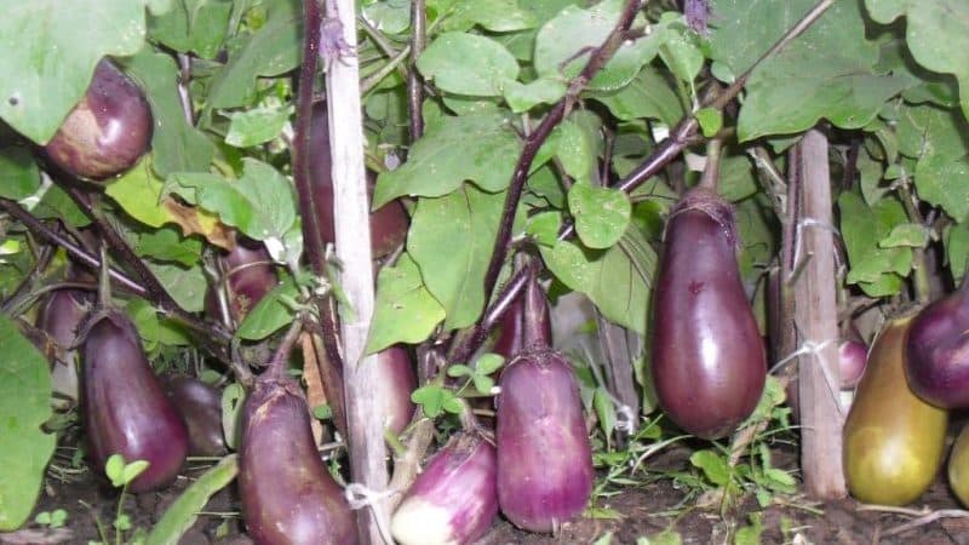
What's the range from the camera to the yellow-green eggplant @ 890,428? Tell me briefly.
1.158 meters from the camera.
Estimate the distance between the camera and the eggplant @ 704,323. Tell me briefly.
I'd estimate 1.042 meters.
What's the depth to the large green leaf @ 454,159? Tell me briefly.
It's about 1.024 meters away.
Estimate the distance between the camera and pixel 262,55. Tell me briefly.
It's about 1.112 meters away.
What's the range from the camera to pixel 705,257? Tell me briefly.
Pixel 705,257 sits about 1.056 meters away.
